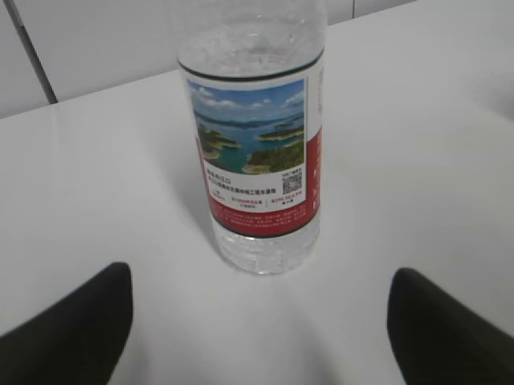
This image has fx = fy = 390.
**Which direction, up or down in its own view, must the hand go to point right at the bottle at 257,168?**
It's up.

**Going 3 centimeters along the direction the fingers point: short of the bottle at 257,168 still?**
yes

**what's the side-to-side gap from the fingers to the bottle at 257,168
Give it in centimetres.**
My estimate is 0.3 centimeters left.

